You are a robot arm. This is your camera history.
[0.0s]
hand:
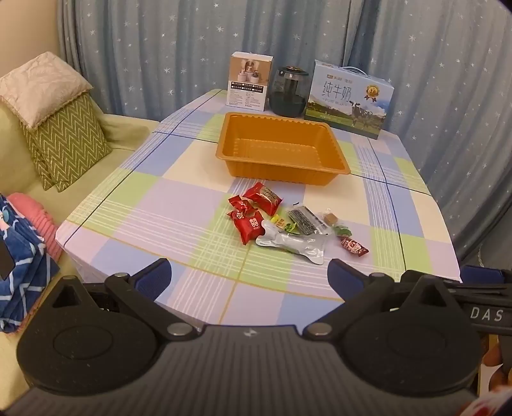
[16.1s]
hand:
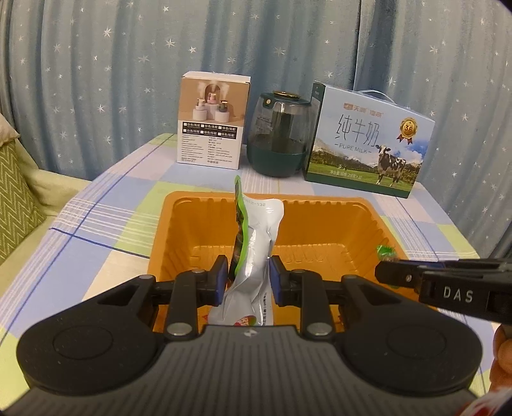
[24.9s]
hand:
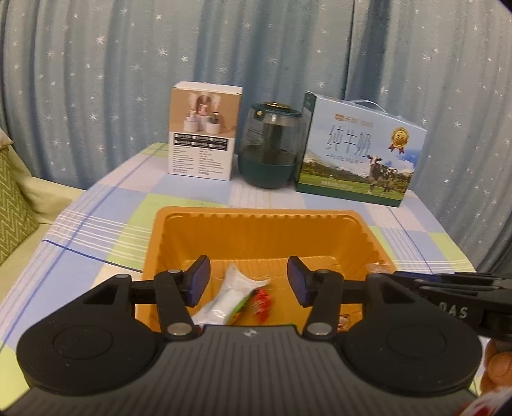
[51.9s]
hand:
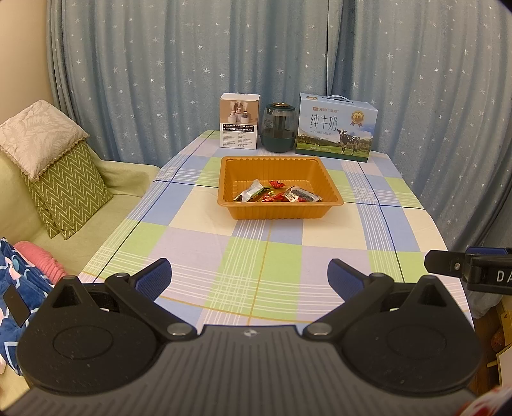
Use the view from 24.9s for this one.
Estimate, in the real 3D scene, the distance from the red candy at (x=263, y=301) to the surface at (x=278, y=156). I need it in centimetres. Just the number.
29.3
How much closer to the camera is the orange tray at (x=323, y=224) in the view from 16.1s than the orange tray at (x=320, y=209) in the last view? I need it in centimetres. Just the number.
20.5
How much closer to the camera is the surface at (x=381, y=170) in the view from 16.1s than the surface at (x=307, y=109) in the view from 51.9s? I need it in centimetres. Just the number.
27.2
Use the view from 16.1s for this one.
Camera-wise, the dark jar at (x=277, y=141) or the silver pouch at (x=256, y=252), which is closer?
silver pouch
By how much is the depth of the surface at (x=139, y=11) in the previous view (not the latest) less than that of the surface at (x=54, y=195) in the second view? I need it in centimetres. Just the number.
22.3
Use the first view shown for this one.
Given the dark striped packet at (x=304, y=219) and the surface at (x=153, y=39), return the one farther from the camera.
surface at (x=153, y=39)
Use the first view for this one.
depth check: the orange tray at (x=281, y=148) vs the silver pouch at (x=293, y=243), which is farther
orange tray
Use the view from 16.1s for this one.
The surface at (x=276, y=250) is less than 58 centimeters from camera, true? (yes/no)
Yes
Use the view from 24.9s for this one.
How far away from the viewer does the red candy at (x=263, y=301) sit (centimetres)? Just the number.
24.1
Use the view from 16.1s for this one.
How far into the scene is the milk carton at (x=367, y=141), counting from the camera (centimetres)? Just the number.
43.4
